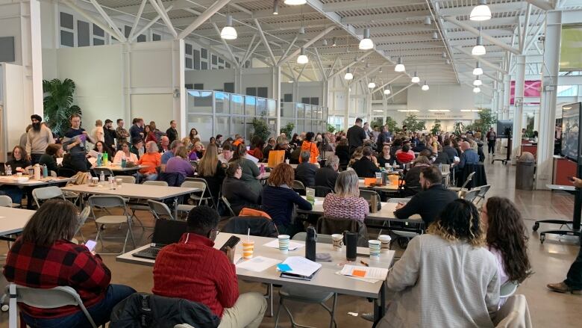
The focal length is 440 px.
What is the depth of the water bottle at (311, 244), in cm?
287.9
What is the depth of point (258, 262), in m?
2.83
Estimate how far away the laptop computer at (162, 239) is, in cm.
303.9
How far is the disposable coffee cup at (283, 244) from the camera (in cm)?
312.5
